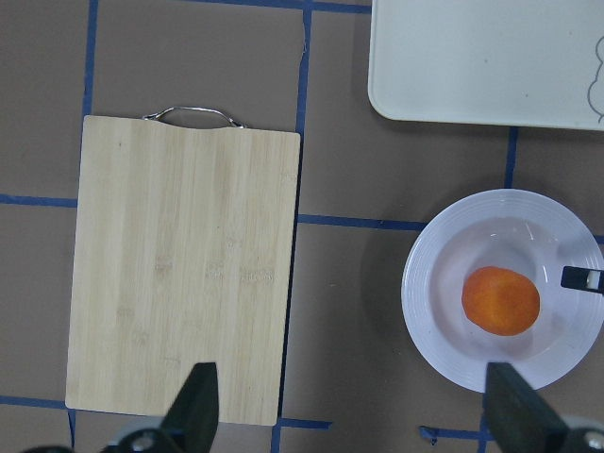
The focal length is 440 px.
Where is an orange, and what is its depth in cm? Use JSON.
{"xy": [500, 299], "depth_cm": 43.3}
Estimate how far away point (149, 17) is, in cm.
48.9
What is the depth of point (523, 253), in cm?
49.1
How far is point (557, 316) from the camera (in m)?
0.49
